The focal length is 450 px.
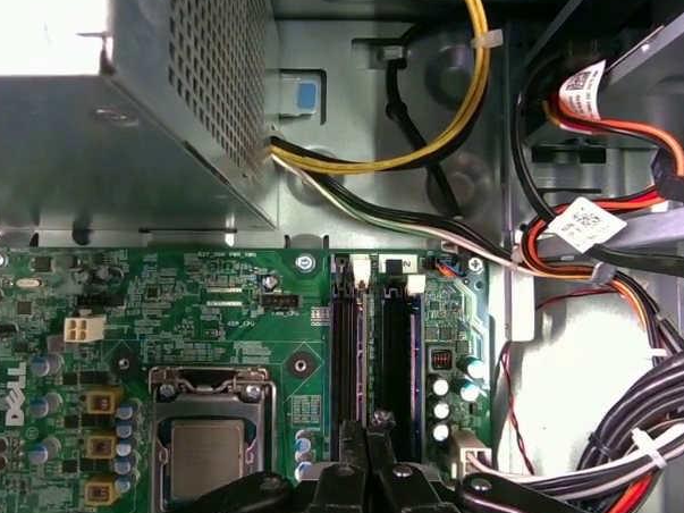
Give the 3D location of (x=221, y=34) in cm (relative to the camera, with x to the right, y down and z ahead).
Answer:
(-2.8, -5.2, 10.6)

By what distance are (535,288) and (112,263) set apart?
19.0 centimetres

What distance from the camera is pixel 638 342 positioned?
0.21 meters

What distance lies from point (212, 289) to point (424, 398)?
0.10 m

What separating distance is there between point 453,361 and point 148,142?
14.8cm

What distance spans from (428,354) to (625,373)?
102mm

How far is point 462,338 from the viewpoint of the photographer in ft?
0.63

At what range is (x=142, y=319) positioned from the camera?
0.19 m

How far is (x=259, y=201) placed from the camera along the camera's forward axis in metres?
0.16

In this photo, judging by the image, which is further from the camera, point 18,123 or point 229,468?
point 229,468

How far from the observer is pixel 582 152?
203 millimetres

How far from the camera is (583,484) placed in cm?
14.0

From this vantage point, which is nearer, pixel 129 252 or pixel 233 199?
pixel 233 199

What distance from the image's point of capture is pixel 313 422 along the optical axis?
18.9 cm

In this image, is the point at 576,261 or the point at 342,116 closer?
the point at 576,261

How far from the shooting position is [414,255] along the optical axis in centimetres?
19.5

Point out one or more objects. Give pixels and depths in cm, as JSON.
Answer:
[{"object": "square silver chip holder", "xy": [208, 455], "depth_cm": 18.2}, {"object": "green motherboard", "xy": [203, 314], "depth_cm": 19.1}, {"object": "grey power supply", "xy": [90, 144], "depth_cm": 7.9}]

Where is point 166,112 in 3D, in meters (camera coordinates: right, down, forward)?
(-0.028, -0.023, 0.071)
